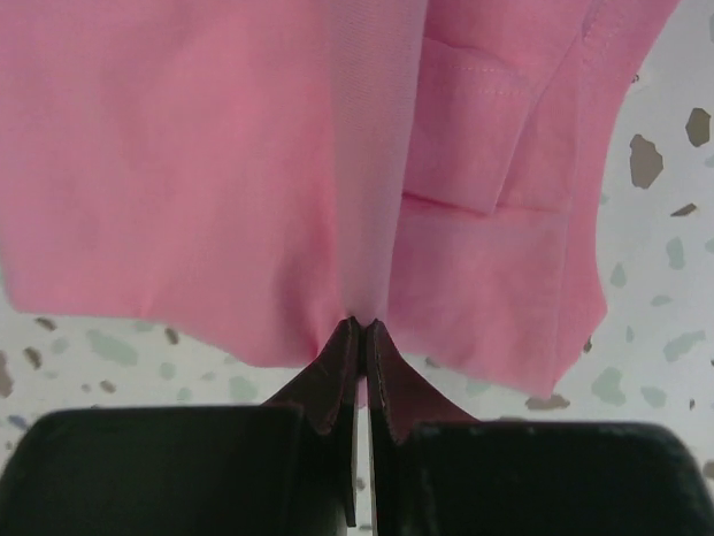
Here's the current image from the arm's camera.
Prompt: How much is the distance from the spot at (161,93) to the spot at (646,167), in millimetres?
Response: Approximately 185 mm.

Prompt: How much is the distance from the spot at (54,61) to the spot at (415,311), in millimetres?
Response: Approximately 166 mm.

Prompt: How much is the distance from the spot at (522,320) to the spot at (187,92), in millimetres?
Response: Approximately 159 mm.

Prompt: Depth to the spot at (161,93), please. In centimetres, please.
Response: The spot at (161,93) sits about 17.0 cm away.

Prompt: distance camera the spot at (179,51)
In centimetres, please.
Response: 16.3 cm, roughly.

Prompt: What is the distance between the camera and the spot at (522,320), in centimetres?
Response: Roughly 18.7 cm from the viewpoint.

